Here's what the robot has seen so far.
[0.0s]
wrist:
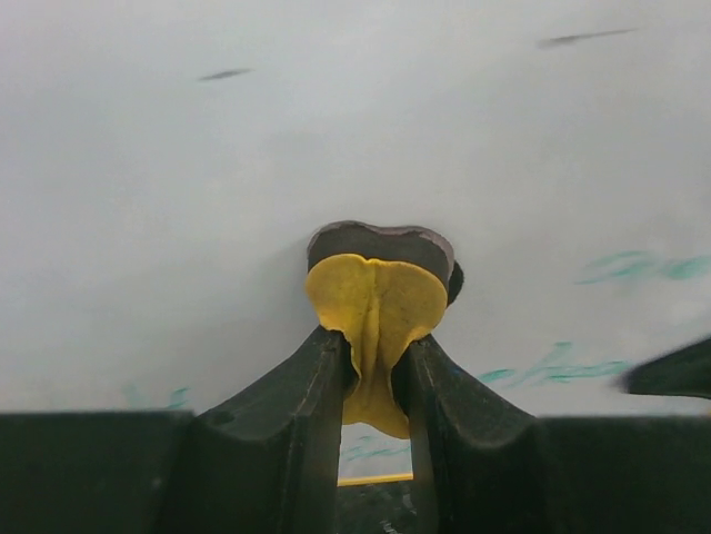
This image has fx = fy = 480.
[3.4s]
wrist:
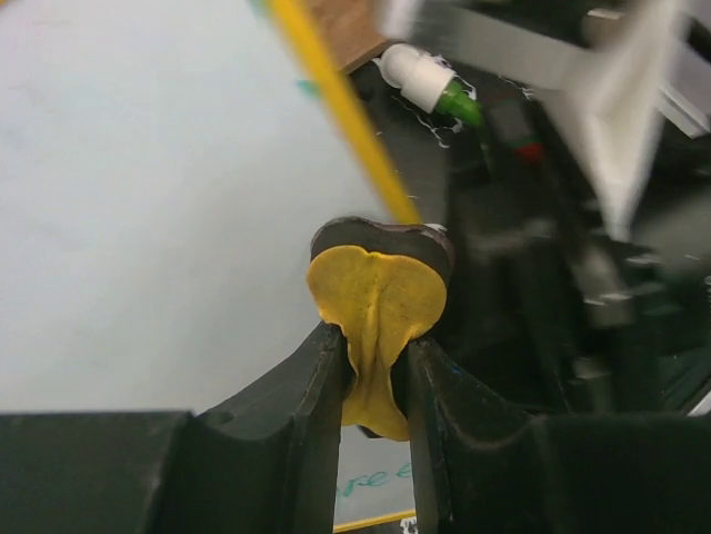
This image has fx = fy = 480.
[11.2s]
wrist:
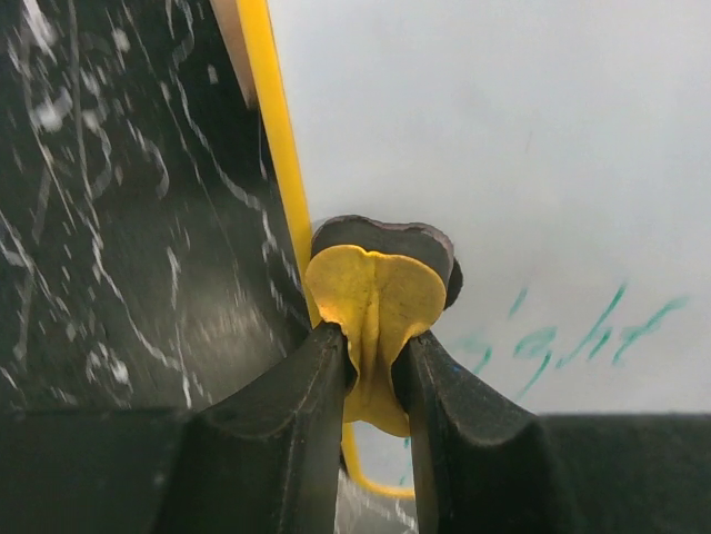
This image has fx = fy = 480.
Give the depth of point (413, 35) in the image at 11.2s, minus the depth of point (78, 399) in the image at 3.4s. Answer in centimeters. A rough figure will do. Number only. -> -7
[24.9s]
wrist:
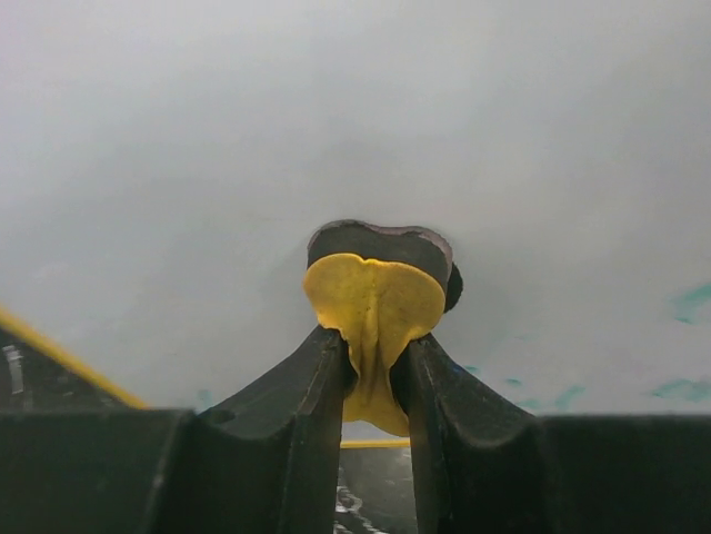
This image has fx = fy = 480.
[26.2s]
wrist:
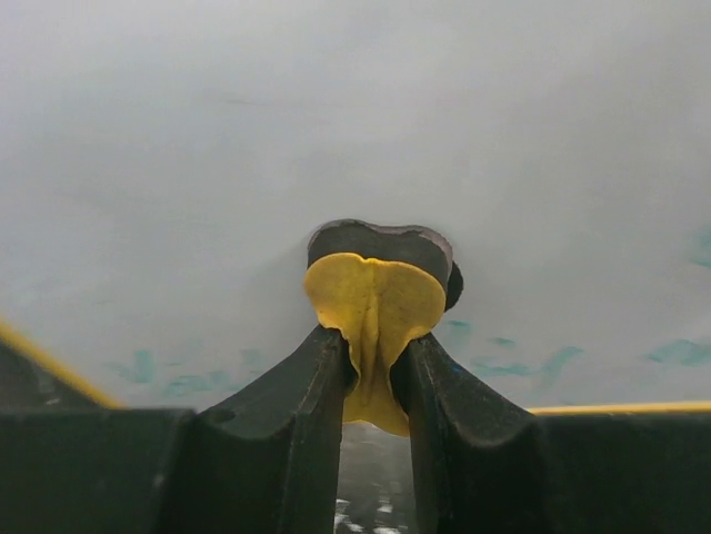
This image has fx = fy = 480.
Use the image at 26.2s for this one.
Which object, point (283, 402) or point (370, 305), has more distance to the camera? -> point (370, 305)
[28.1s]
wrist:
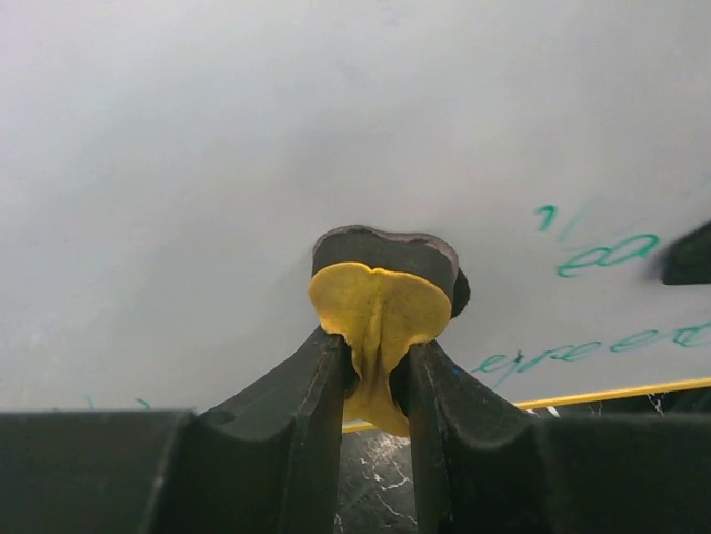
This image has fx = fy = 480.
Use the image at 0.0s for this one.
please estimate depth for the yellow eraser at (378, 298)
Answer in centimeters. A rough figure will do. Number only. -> 12
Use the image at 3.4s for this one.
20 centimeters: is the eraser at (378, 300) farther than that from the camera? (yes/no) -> No
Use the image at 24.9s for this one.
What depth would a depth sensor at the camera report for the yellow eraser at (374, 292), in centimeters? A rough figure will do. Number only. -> 11
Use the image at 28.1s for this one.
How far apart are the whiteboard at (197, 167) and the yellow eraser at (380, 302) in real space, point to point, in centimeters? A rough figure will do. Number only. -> 5
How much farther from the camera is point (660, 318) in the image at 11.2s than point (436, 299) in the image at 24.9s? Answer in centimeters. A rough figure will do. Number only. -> 3
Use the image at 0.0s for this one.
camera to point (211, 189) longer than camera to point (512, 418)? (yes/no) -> Yes
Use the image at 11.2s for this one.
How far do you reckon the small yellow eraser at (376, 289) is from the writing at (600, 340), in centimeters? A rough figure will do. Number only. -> 9
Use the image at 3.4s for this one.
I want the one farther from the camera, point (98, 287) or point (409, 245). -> point (98, 287)
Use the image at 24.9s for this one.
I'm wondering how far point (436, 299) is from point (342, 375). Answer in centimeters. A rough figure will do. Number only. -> 3
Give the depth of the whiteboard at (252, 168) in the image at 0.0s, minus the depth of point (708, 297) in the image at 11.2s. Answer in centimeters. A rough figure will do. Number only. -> -3
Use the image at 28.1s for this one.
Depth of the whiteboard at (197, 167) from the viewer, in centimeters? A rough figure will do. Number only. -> 11
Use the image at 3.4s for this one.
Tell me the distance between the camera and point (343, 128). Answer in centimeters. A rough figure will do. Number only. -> 11
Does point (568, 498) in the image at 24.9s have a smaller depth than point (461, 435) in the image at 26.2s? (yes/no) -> Yes
